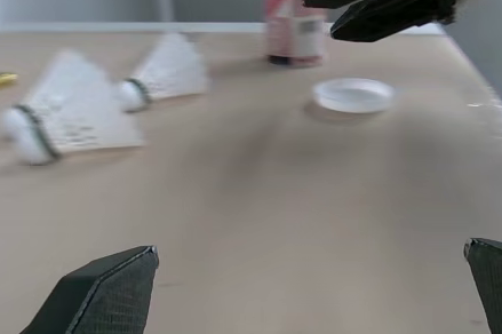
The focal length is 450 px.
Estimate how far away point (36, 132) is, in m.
0.309
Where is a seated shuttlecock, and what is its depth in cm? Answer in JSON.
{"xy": [175, 71], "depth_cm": 41.5}
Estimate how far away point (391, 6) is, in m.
0.308
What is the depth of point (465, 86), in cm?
45.9
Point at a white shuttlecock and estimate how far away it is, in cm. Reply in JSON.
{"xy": [71, 112], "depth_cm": 32.7}
